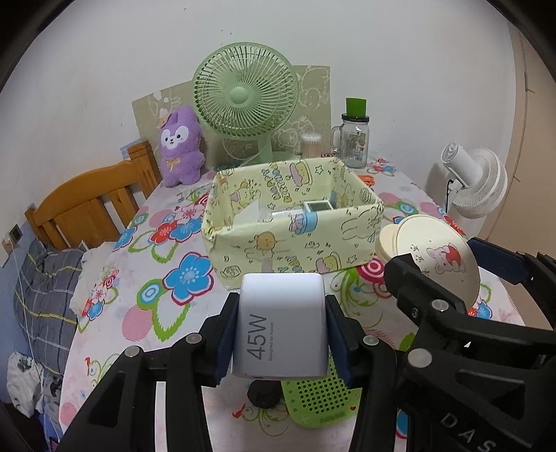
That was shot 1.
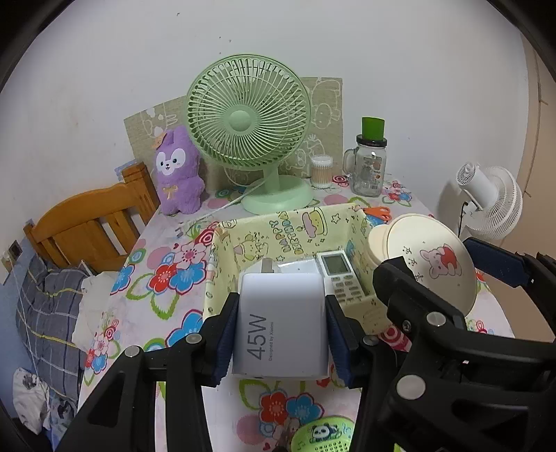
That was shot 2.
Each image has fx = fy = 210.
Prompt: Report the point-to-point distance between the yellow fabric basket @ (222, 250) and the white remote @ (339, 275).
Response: ~15.6 cm

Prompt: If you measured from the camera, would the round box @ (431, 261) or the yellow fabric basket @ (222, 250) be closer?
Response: The round box

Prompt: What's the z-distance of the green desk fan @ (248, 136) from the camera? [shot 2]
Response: ~30.6 cm

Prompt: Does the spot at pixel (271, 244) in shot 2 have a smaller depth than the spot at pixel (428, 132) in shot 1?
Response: Yes

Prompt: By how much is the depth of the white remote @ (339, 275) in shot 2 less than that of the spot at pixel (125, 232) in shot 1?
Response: 11.8 cm

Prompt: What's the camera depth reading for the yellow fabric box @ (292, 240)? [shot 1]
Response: ~21.6 cm

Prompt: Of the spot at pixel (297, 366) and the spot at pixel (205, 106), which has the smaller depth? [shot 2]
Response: The spot at pixel (297, 366)

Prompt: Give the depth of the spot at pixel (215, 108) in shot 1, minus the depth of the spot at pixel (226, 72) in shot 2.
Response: 10.3 cm

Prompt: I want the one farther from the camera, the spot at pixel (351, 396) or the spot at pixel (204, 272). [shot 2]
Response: The spot at pixel (204, 272)

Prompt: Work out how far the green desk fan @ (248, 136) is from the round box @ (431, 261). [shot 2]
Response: ~30.6 cm

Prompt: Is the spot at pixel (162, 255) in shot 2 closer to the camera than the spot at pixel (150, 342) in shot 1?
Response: No

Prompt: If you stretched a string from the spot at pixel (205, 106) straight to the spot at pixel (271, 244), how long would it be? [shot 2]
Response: ~24.8 cm

